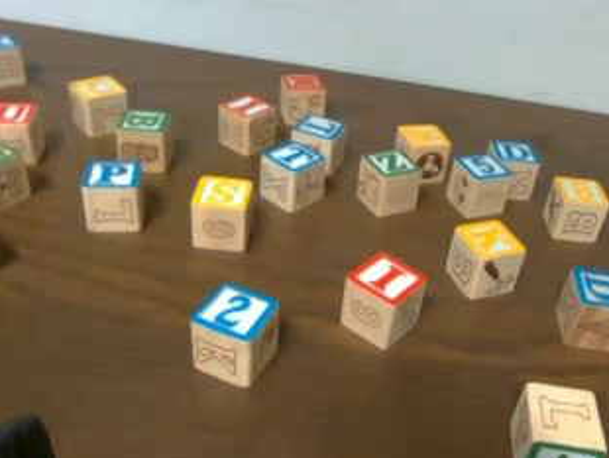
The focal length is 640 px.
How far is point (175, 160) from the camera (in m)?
0.435
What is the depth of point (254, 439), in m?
0.266
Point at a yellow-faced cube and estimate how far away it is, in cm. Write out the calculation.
Position in the image: (486, 250)
Edge pixels: (448, 259), (523, 259)
Size in the image = 523 - 448 = 75 px
True size ≈ 4.1 cm
Distance = focal length * true size / size in the image = 640 * 4.1 / 75 = 35.0 cm
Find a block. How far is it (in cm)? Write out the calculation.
Position in the image: (386, 284)
Edge pixels: (361, 335), (403, 261)
Size in the image = sqrt((403 - 361)^2 + (335 - 261)^2) = 85 px
True size ≈ 4.2 cm
Distance = focal length * true size / size in the image = 640 * 4.2 / 85 = 31.6 cm
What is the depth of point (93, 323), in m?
0.306
